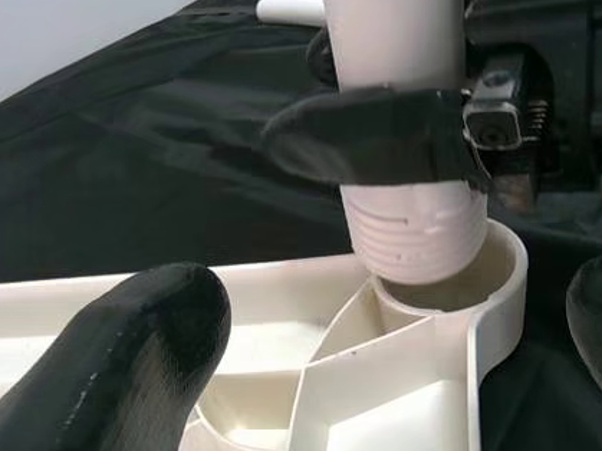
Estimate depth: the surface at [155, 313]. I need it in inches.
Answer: It's roughly 3.0 inches from the lens.
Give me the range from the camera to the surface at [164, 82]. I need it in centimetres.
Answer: It's roughly 45.8 centimetres from the lens.
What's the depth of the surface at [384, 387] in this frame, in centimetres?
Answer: It's about 18.1 centimetres away.
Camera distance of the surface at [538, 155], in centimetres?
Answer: 13.2 centimetres or so.
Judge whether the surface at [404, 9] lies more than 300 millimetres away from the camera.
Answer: no
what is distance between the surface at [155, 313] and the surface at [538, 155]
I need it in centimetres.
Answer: That's roughly 9.8 centimetres.
